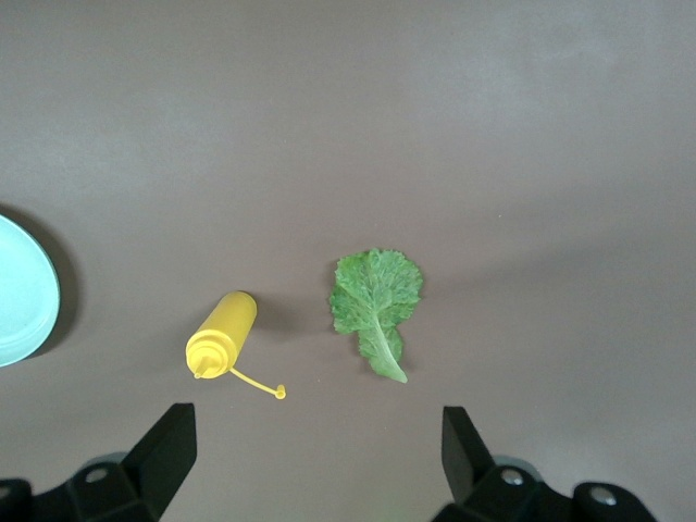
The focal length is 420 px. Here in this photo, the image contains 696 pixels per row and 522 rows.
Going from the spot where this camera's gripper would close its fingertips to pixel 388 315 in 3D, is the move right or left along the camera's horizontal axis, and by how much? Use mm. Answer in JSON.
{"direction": "right", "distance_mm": 59}

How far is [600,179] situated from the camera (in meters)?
0.52

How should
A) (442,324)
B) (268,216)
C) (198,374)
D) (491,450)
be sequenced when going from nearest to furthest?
1. (198,374)
2. (268,216)
3. (442,324)
4. (491,450)

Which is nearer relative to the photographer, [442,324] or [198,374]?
[198,374]

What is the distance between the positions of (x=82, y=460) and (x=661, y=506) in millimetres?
854

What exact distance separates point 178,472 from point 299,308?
0.40 meters

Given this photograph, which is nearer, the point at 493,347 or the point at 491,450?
the point at 493,347

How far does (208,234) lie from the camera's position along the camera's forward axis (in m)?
0.51

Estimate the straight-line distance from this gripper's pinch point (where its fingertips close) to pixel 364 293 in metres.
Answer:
0.35

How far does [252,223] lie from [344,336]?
0.607ft

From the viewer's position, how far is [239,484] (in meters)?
0.59

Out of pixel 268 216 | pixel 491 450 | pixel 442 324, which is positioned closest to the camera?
pixel 268 216

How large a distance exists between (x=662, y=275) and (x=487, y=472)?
591 millimetres

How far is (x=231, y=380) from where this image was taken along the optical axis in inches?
21.68

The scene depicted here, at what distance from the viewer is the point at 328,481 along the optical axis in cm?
59.5

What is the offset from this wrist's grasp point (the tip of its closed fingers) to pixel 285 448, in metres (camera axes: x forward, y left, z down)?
(0.415, 0.079, 0.197)

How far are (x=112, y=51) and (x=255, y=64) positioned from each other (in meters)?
0.15

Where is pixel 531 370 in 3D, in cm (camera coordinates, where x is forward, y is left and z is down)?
(57.7, -24.9, 14.8)

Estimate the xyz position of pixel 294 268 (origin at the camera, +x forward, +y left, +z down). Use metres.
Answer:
(0.523, 0.070, 0.007)

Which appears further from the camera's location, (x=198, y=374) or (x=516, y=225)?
(x=516, y=225)

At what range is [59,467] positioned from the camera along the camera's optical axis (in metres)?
0.56

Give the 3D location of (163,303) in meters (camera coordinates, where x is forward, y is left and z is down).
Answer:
(0.521, 0.232, 0.051)

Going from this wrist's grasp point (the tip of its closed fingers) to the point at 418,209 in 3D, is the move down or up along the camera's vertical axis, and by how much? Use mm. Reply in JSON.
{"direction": "up", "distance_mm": 125}

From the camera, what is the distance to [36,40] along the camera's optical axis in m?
0.45

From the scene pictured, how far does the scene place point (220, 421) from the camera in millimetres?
563

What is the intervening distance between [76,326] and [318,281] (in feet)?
1.00

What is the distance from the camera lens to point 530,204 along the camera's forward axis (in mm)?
525
